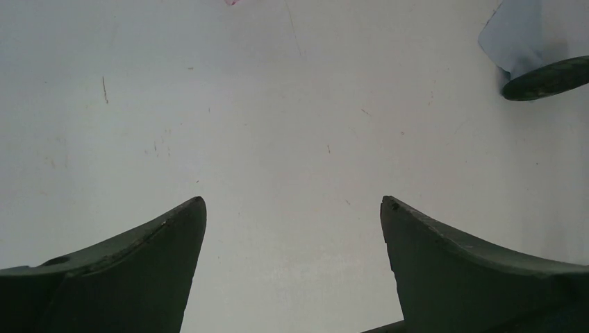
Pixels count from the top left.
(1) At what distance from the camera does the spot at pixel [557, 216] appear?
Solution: 18.6 in.
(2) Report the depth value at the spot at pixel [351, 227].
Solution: 14.5 in.
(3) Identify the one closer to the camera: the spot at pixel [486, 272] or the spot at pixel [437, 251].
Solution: The spot at pixel [486, 272].
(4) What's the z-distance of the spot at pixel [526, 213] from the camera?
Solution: 17.8 in.
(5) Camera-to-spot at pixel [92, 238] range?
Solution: 11.4 in.
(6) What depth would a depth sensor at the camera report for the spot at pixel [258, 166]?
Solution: 13.1 in.
